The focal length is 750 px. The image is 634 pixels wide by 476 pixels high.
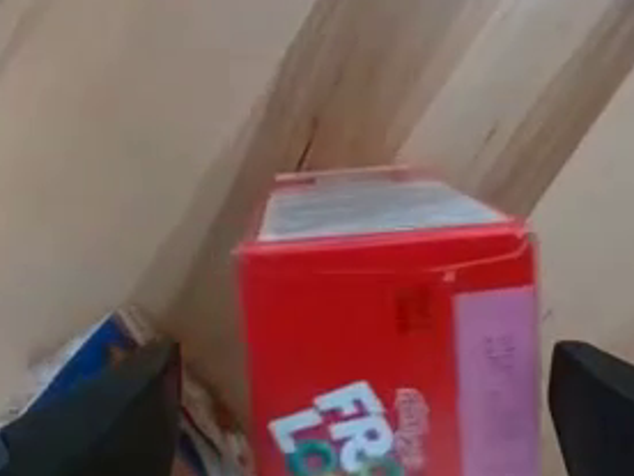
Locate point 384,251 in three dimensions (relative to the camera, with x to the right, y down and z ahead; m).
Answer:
(0.009, 0.002, 0.099)

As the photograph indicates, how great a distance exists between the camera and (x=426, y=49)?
21.7 cm

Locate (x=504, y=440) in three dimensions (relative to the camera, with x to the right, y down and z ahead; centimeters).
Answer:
(2.6, 2.8, 10.5)

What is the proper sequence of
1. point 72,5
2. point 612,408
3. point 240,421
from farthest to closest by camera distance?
point 240,421, point 72,5, point 612,408

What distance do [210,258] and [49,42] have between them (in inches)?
3.06

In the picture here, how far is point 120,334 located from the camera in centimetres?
20.1

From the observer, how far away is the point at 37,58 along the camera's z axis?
213 millimetres

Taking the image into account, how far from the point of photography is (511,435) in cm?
10.5

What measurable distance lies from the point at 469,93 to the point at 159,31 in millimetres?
92

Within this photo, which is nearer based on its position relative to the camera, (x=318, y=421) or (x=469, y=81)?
(x=318, y=421)

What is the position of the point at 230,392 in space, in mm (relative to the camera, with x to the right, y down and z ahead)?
(-27, 48, 233)

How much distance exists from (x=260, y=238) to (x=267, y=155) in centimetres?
12.0

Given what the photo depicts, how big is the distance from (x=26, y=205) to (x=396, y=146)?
11.2 cm

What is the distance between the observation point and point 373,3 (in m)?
0.215

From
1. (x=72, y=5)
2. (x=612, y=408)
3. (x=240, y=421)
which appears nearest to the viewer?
(x=612, y=408)

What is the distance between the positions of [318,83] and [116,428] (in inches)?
6.17

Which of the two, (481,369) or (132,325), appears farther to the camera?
(132,325)

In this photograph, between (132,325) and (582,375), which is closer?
(582,375)

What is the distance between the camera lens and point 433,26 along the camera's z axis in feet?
0.710

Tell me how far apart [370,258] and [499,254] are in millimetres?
17

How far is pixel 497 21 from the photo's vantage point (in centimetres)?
21.7

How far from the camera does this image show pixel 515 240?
10.0cm

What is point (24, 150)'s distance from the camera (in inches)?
8.57
